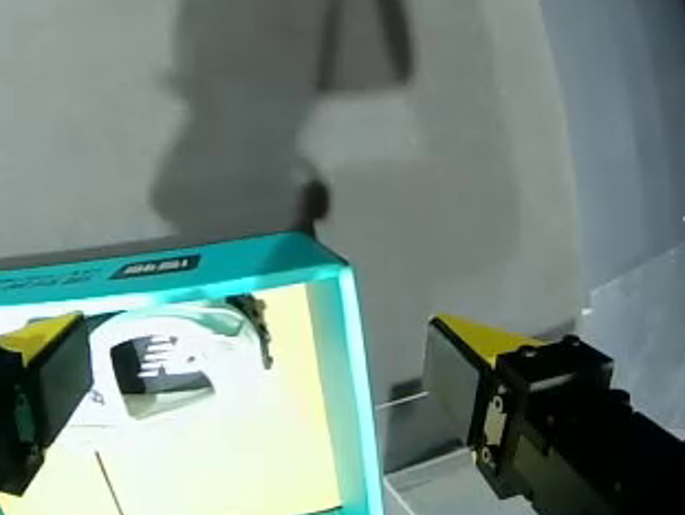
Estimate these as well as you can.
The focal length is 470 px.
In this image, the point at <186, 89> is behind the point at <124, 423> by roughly 2.8 in.
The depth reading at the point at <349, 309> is 9.7 in.
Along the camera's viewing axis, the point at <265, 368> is 12.1 in out.
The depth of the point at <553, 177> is 16.9 in.
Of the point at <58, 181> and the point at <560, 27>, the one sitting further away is the point at <560, 27>.
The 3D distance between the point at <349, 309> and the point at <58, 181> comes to 10.1 in.
